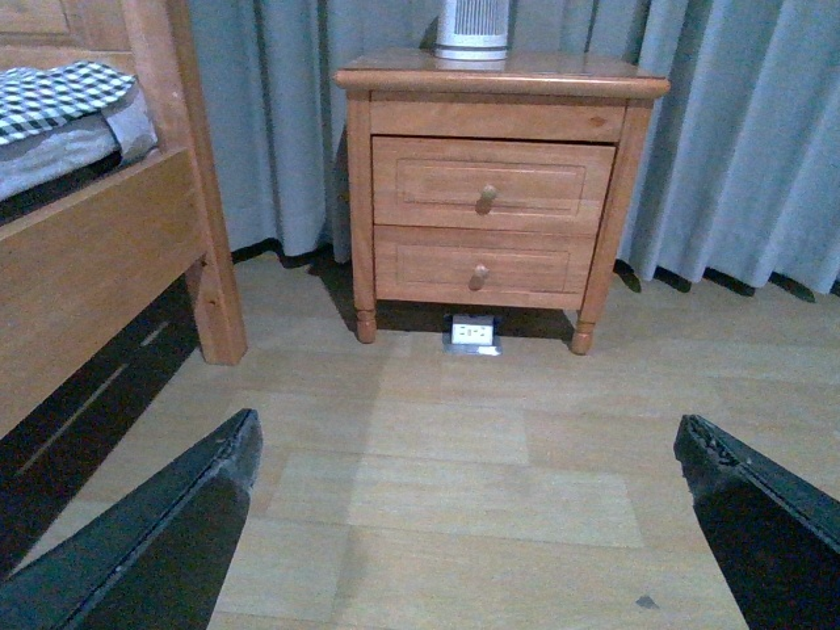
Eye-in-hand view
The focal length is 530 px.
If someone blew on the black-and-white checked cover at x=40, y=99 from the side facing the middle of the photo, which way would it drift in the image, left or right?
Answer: Left
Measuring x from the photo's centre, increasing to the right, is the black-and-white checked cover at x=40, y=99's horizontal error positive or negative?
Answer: Negative
